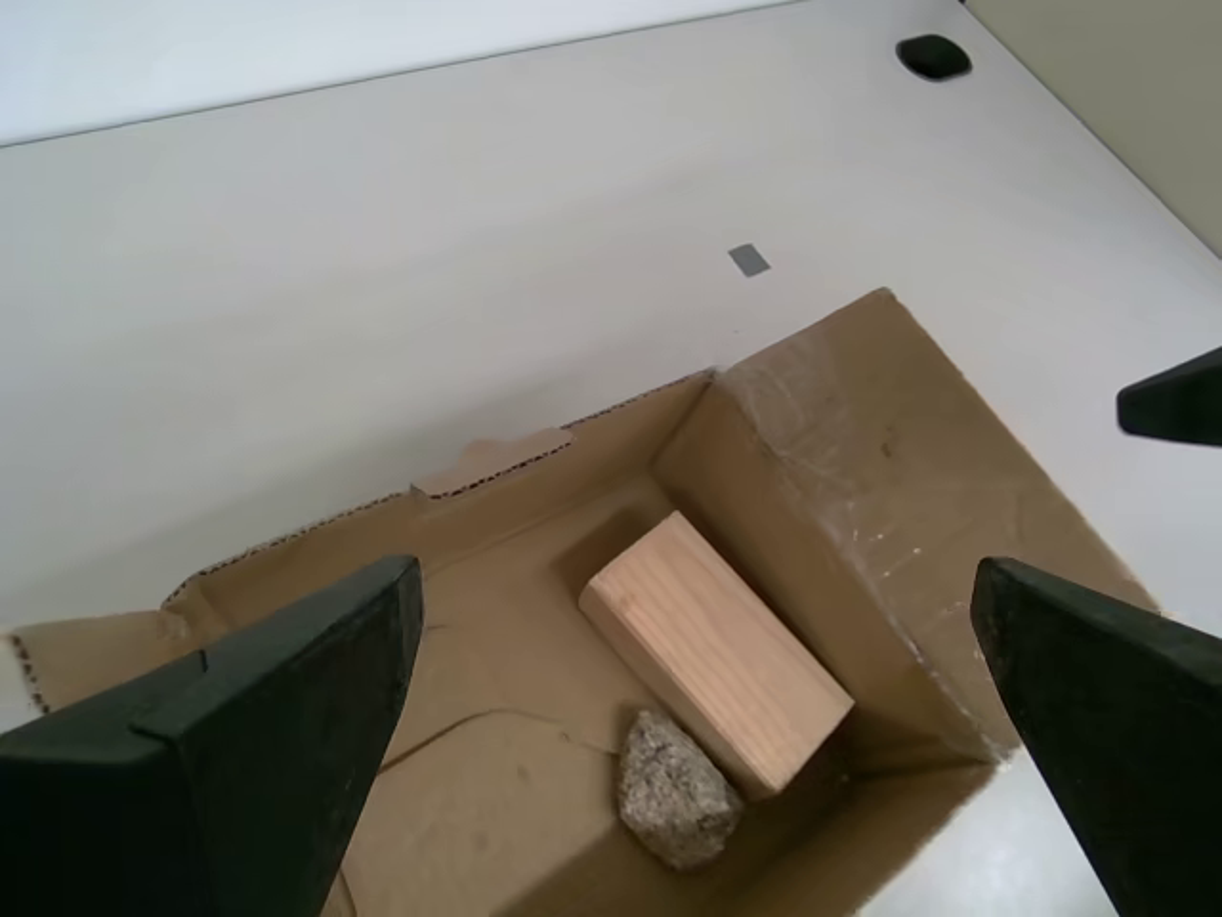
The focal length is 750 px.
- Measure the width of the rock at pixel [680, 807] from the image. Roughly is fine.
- Roughly 0.06 m
